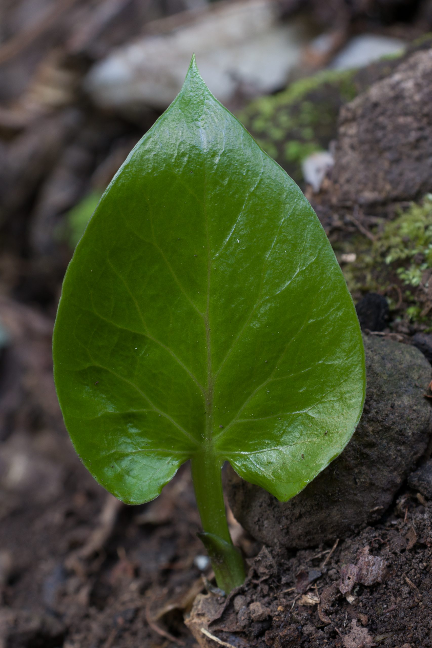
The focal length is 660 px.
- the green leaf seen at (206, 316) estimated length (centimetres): 9.4
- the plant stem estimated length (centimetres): 3.0
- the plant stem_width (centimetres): 0.5
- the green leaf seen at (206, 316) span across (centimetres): 5.8
